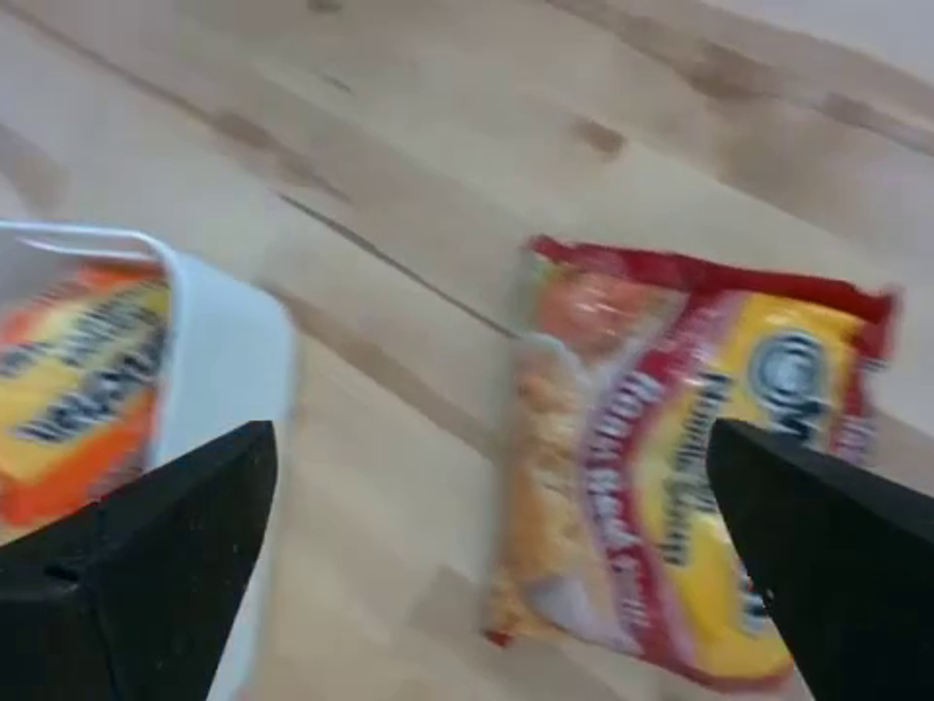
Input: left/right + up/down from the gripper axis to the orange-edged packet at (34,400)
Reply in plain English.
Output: You'd move 5.4 inches to the left and 1.0 inches down.
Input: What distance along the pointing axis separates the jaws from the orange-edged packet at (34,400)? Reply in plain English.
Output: Roughly 3.1 inches ahead of the tips.
